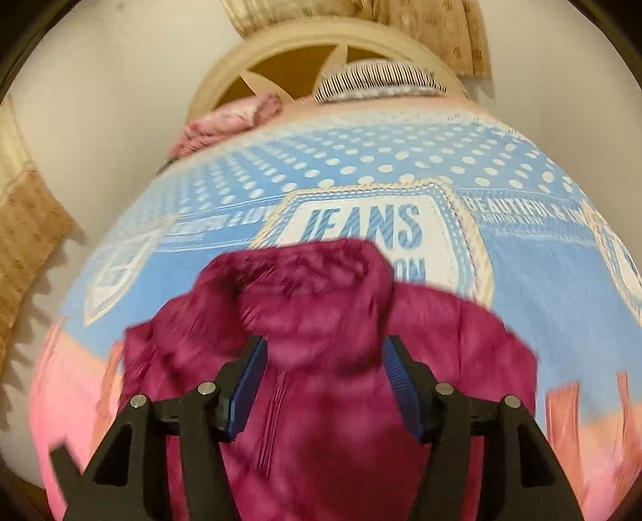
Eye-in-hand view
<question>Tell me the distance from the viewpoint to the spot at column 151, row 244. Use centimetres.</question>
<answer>48.3</answer>
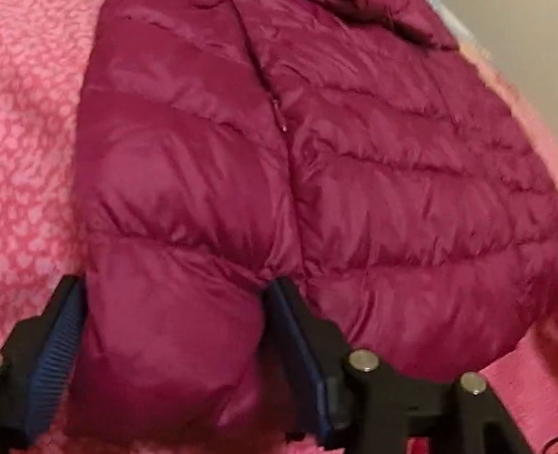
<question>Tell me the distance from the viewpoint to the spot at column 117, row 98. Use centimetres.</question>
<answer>11.6</answer>
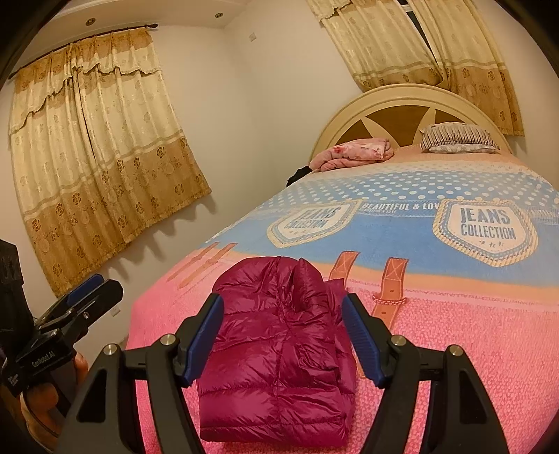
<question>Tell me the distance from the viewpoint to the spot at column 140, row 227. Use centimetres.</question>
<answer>127.3</answer>
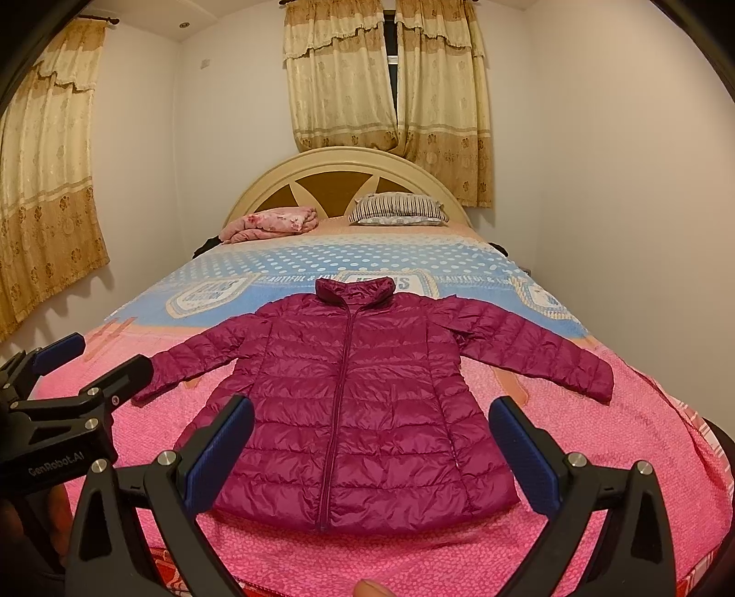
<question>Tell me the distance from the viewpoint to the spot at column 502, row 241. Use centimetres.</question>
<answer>204.1</answer>
